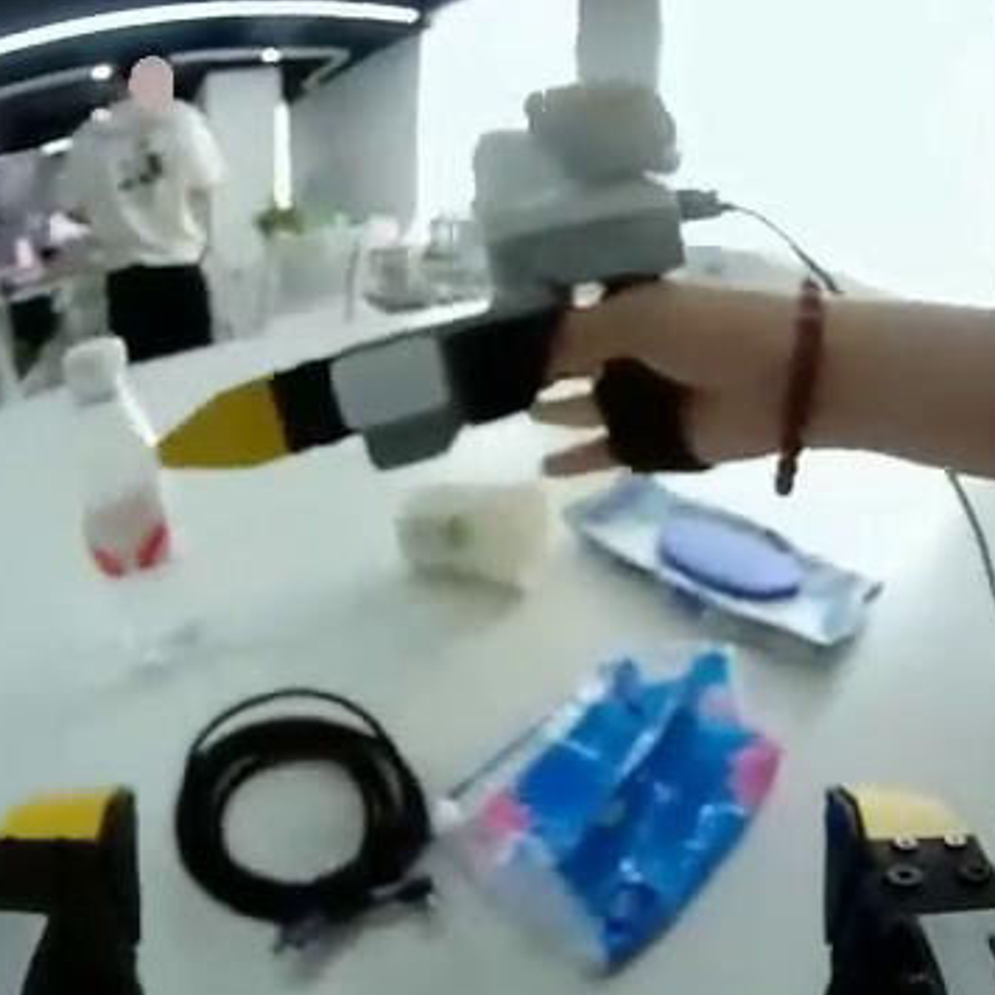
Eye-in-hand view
**Question:** Measuring distance in pixels from the image's bottom edge, which of the blue printed packet at (635, 797) or the small pale block at (476, 529) is closer?
**Answer:** The blue printed packet.

**Question:** Which direction should a lid resting on the blue printed packet at (635, 797) be shifted in the image to cover the small pale block at (476, 529) instead, left or right?
**Answer:** Left.

**Question:** Looking at the front of a transparency of this image, is the blue printed packet at (635, 797) on the left or right of the small pale block at (476, 529)?
**Answer:** Right.

**Question:** A scanner reads this picture one horizontal line at a time, beginning with the top line. Which of the small pale block at (476, 529) or the blue printed packet at (635, 797) does it reach first?
**Answer:** The small pale block.

**Question:** Would the blue printed packet at (635, 797) need a longer hook than the small pale block at (476, 529) to pull it in to the camera?
**Answer:** No.

